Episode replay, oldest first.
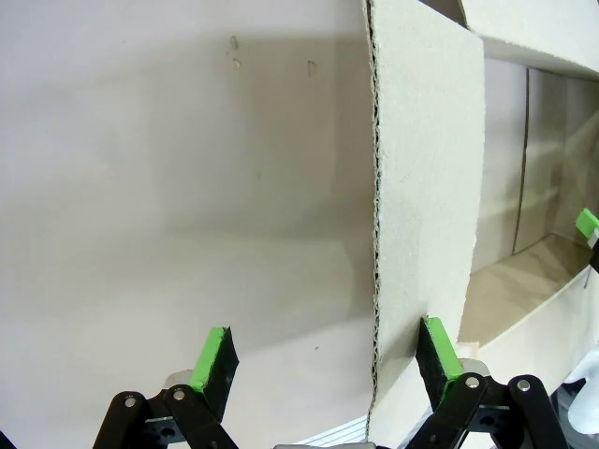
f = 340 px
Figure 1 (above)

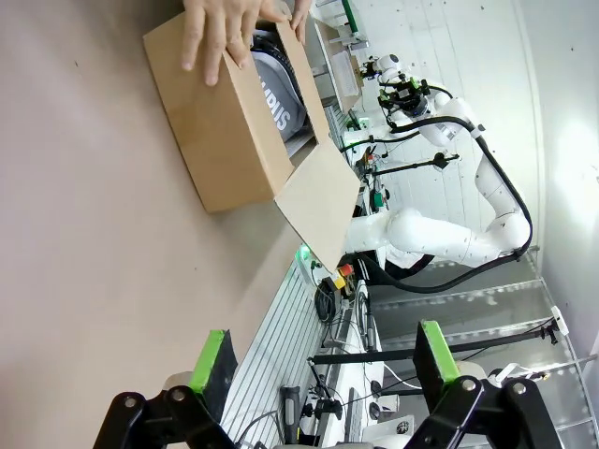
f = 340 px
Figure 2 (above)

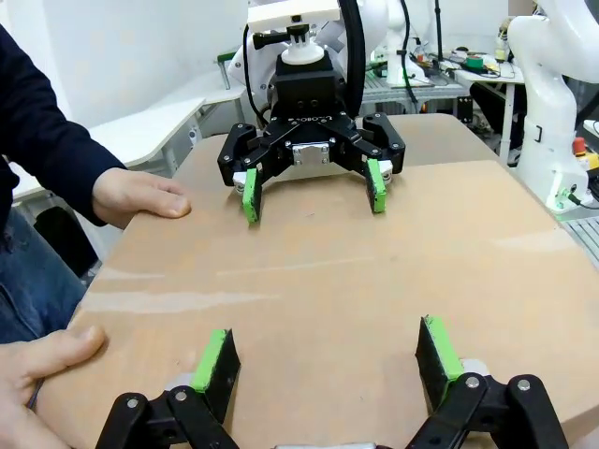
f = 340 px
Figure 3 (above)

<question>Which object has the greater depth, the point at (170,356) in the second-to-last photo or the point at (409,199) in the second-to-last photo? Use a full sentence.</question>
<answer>Of the point at (170,356) in the second-to-last photo and the point at (409,199) in the second-to-last photo, the camera is farther from the point at (409,199) in the second-to-last photo.</answer>
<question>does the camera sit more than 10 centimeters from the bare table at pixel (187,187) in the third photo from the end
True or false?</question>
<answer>True.</answer>
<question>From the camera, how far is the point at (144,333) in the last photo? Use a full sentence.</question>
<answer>The scene depth at the point at (144,333) in the last photo is 16.9 centimeters.</answer>
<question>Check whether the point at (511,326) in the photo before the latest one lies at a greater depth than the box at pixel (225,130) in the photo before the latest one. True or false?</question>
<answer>True.</answer>
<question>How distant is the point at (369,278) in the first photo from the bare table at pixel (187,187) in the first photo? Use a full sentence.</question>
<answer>As the crow flies, the bare table at pixel (187,187) in the first photo to the point at (369,278) in the first photo is 18.6 centimeters.</answer>
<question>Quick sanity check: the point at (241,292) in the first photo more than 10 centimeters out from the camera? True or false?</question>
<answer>True.</answer>
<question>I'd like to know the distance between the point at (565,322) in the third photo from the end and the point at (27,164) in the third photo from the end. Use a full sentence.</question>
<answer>The point at (565,322) in the third photo from the end and the point at (27,164) in the third photo from the end are 56.2 centimeters apart.</answer>
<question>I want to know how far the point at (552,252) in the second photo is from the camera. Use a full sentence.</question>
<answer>The camera's distance to the point at (552,252) in the second photo comes out to 284.4 centimeters.</answer>
